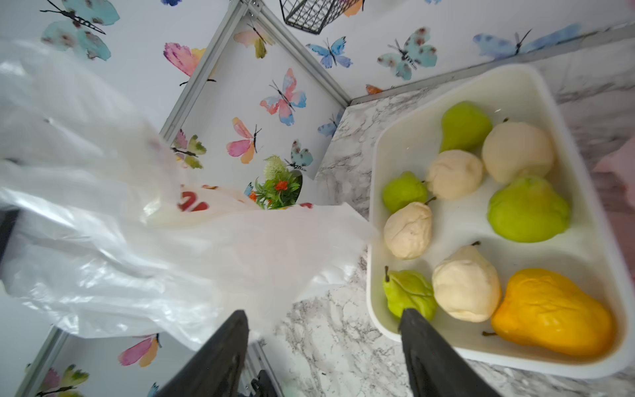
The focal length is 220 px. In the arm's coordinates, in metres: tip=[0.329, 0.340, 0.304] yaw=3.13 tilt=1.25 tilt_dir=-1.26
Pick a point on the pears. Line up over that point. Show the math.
Pears: pixel (527, 209)
Spot straight below the gripper: (473, 358)
Error right in the picture ≈ 0.099 m
Error up in the picture ≈ 0.121 m
Picture right, in the arm's axes = (cos(yaw), sin(yaw)) = (cos(3.13), sin(3.13)) = (-1.000, 0.012)
Picture up, in the arm's axes = (-sin(yaw), cos(yaw)) = (-0.012, -1.000)
Move = error right * picture right + error up * picture up = 0.099 * (-1.000, 0.012) + 0.121 * (-0.012, -1.000) = (-0.100, -0.120) m
Target = tip + move = (0.329, 0.340) + (-0.100, -0.120) = (0.229, 0.220) m
Length of the move = sqrt((-0.100)^2 + (-0.120)^2) = 0.156 m
Already lined up (within 0.02 m)? 0.156 >= 0.02, so no
